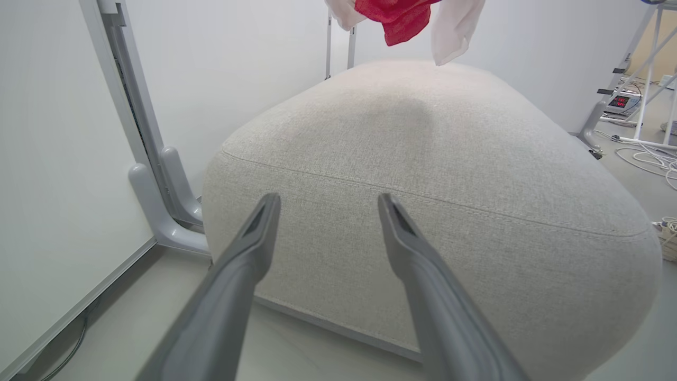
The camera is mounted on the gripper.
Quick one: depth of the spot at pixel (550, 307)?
23.8 centimeters.
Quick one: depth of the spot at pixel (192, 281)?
55.0 centimeters.
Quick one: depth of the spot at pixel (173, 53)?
51.5 centimeters.
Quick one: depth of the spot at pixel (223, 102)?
69.1 centimeters.
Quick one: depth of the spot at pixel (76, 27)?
34.6 centimeters.
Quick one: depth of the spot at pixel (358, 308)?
32.8 centimeters.
